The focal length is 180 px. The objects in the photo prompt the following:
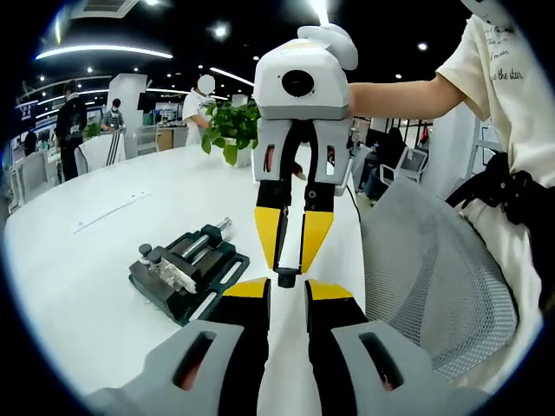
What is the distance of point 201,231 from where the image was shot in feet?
0.863

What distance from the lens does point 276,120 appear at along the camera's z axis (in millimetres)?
152

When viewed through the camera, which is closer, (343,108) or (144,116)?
(343,108)

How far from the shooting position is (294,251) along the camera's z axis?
0.314 m

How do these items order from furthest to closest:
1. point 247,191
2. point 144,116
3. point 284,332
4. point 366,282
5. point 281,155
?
1. point 144,116
2. point 247,191
3. point 366,282
4. point 284,332
5. point 281,155

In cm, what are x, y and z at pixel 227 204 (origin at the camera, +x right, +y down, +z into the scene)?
(-14.5, 0.6, 45.2)

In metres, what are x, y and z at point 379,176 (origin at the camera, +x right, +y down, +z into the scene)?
(1.403, -0.378, 2.435)

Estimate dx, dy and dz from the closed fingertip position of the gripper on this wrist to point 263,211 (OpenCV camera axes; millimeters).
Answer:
(-19, -51, 20)

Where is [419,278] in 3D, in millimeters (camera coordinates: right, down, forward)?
(193, 110, 192)

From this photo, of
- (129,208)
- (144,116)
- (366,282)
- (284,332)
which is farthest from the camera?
(144,116)

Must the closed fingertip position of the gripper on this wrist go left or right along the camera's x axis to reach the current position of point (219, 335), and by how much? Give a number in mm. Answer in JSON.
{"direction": "left", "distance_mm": 28}

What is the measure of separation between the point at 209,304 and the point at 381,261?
0.946 feet

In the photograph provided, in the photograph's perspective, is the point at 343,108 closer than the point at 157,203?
Yes

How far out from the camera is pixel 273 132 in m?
0.151

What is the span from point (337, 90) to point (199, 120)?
1724 millimetres

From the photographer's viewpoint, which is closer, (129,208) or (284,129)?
(284,129)

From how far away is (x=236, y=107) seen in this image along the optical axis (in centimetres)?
67.9

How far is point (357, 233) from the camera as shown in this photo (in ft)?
1.301

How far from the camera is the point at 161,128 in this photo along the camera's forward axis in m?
3.480

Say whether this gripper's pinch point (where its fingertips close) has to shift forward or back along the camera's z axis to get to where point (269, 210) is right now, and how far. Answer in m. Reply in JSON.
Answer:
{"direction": "forward", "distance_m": 0.019}

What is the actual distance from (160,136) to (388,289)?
4.873 m

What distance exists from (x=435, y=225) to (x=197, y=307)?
363 mm

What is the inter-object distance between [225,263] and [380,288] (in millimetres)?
245

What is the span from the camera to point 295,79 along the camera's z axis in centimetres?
10.3

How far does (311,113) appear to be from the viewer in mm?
135

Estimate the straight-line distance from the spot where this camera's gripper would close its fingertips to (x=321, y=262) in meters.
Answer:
0.194

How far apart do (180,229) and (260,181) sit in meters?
0.264
